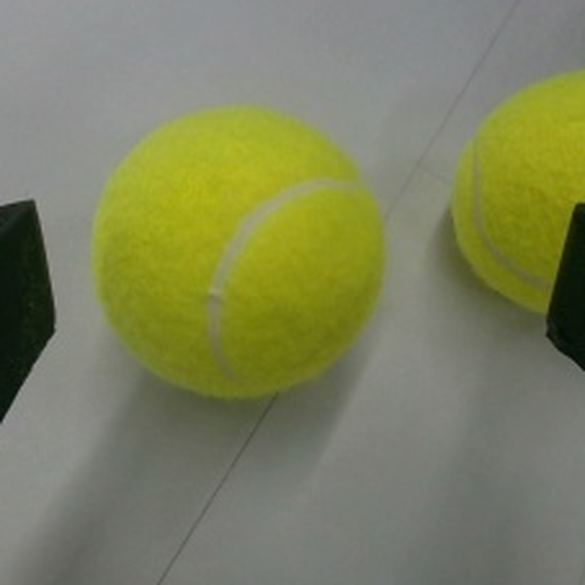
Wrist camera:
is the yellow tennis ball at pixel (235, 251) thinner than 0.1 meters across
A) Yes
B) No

A)

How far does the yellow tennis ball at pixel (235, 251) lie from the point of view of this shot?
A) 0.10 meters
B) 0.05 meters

A)

